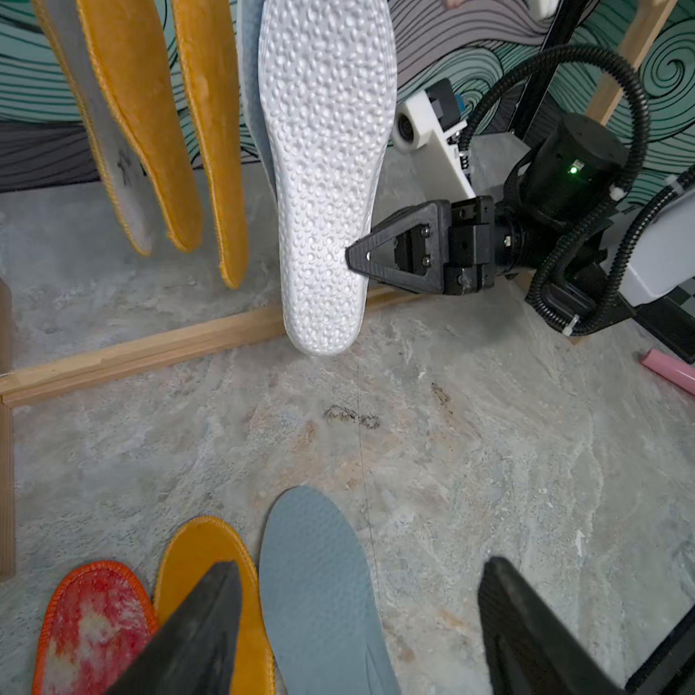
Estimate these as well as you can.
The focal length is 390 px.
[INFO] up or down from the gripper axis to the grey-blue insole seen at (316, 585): down
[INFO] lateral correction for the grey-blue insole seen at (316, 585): left
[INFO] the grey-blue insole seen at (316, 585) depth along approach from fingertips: 12.7 centimeters
